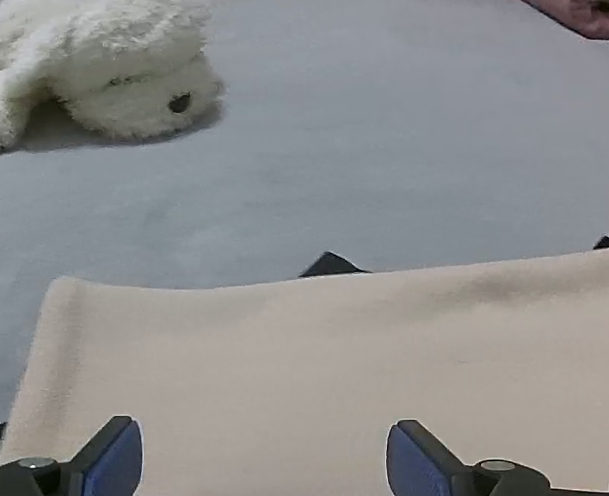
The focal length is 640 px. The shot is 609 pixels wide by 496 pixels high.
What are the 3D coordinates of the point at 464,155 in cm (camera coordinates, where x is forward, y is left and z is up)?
(42.8, -11.0, 6.4)

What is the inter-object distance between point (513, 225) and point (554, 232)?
0.081ft

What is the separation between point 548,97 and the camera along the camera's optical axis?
0.546 meters

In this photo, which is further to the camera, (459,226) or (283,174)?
(283,174)

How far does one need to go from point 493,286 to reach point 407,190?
0.139 meters

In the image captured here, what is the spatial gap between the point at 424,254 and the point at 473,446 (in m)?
0.144

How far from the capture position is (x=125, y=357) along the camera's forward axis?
0.705ft

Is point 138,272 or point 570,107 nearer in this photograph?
point 138,272

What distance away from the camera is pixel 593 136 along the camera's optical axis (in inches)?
18.54

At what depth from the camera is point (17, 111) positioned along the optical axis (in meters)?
0.439

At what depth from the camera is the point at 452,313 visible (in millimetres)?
245

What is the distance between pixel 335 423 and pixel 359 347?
0.121ft

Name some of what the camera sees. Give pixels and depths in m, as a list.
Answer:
- cream garment (471, 375): 0.218 m

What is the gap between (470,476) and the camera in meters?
0.101

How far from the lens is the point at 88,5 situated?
424 mm

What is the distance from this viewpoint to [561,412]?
0.201m

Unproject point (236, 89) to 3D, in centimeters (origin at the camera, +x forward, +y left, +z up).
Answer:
(54.5, 5.7, 13.8)

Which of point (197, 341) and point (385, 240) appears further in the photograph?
point (385, 240)
